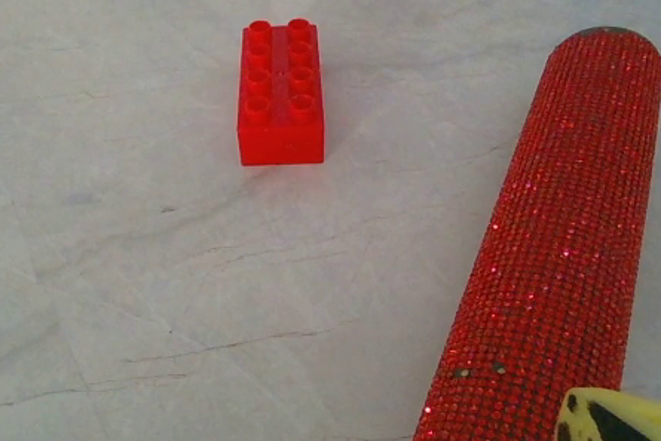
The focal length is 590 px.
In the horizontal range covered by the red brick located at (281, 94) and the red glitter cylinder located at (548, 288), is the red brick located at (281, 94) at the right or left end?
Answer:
Left
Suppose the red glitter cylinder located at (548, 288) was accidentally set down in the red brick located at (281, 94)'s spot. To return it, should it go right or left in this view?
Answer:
Right
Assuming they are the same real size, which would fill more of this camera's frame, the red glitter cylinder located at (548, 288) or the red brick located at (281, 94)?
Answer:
The red glitter cylinder
